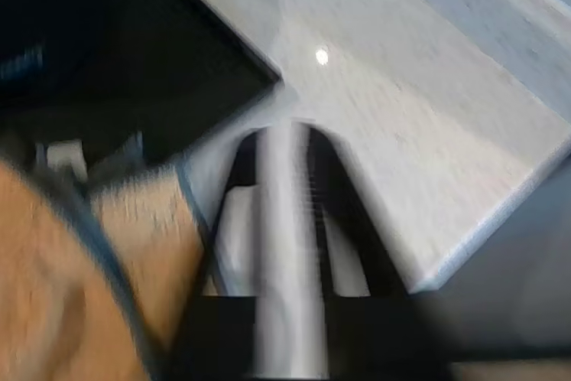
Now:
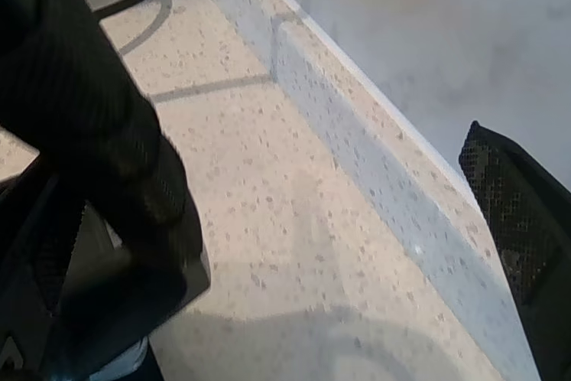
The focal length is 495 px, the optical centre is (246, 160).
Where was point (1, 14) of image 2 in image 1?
on the gripper
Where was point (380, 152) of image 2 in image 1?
out of view
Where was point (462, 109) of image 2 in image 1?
out of view
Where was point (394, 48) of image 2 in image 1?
out of view
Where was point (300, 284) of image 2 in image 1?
out of view
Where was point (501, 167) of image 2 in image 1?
on the gripper
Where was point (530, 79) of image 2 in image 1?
out of view
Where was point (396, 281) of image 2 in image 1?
out of view
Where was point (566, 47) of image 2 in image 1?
out of view
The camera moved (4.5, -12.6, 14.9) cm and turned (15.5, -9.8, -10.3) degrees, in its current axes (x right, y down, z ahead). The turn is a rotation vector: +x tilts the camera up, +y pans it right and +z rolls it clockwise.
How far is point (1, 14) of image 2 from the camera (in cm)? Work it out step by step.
Same point in image 1: it moves with the camera, so can't triangulate
Depth by eye: about 6.6 cm
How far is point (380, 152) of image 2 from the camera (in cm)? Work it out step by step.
Same point in image 1: out of view, so can't triangulate
Depth by eye: about 24.1 cm
